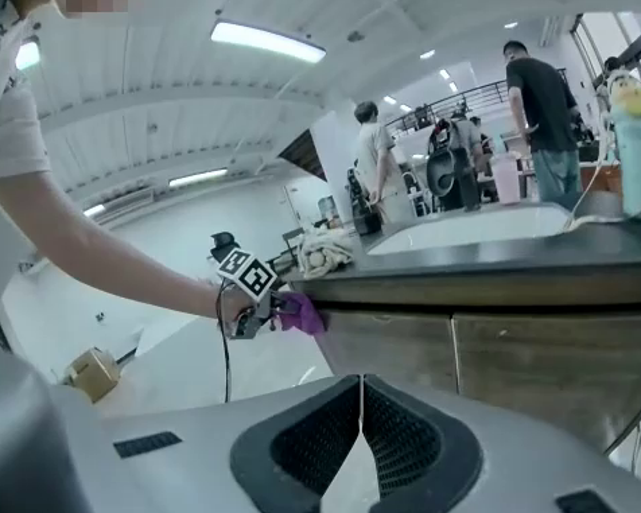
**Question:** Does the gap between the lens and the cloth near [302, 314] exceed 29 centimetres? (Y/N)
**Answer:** Y

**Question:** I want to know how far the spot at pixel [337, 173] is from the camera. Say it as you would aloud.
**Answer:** three hundred sixty-six centimetres

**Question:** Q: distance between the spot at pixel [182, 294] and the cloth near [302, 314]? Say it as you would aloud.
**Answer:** twenty-five centimetres

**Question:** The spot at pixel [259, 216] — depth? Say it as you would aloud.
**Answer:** five hundred forty-one centimetres

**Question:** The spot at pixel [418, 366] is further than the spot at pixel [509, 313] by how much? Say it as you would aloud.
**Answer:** fourteen centimetres

